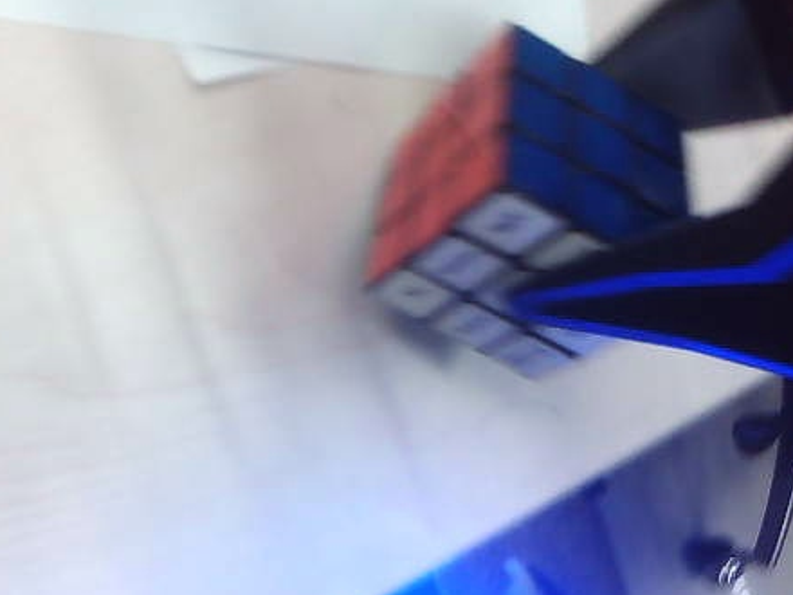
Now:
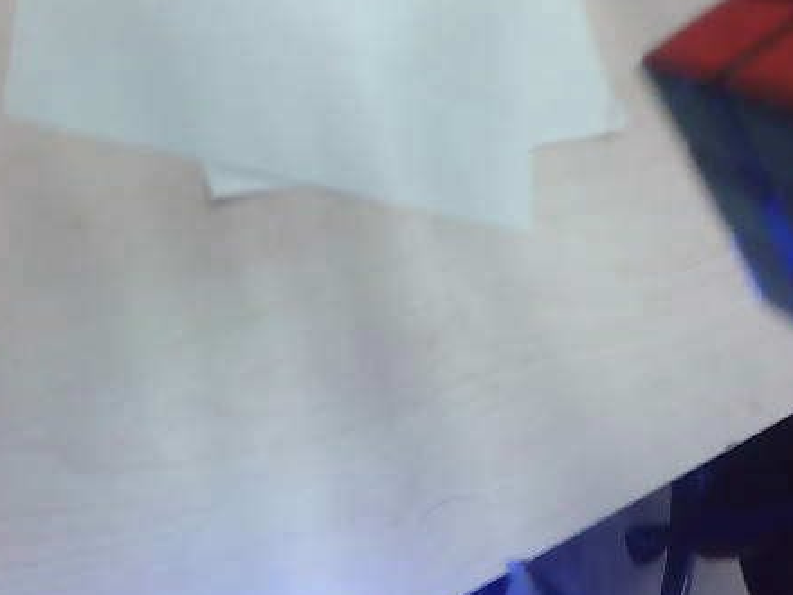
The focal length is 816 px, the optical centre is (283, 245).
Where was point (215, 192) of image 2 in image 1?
[199, 78]
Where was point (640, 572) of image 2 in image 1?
[750, 463]
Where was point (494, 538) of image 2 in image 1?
[557, 442]
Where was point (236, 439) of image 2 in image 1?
[244, 353]
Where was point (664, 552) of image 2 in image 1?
[776, 439]
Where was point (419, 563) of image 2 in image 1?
[468, 475]
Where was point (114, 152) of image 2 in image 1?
[71, 39]
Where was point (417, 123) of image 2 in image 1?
out of view
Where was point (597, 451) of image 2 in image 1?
hidden
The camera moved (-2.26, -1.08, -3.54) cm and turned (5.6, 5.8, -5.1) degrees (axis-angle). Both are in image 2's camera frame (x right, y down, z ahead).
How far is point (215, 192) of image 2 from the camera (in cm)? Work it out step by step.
Match in image 1: (199, 78)
Lens distortion: small
Corrected for the turn = (199, 78) rotated by (-5.6, -5.8, 5.1) degrees = (128, 147)
Shift in x = 128 - 215 = -87 px
Pixels from centre = 128 - 283 = -155 px
Depth = (focal length · move right - pixels from centre · move ahead) / shift = (816 · (-2.26) - (-155) · (-3.54)) / (-87) = (-1844.16 - 548.7) / (-87) = -2392.86 / (-87) = 27.5 cm
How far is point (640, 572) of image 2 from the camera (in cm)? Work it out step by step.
Match in image 1: (750, 463)
Lens distortion: small
Corrected for the turn = (750, 463) rotated by (-5.6, -5.8, 5.1) degrees = (635, 575)
Shift in x = 635 - 640 = -5 px, too small to triangulate
Estimated depth ≈ 127.9 cm
